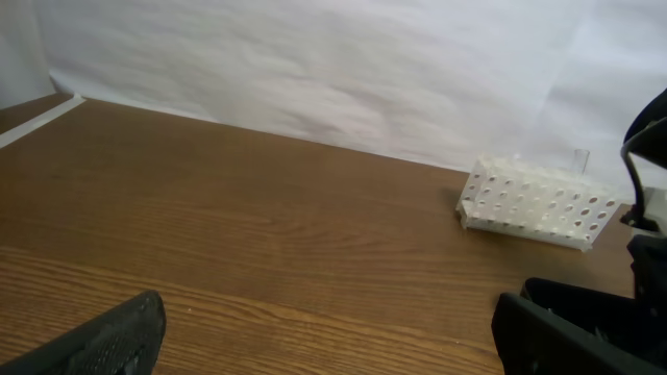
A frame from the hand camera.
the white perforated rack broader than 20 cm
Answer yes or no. No.
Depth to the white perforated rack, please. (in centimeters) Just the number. 45.3
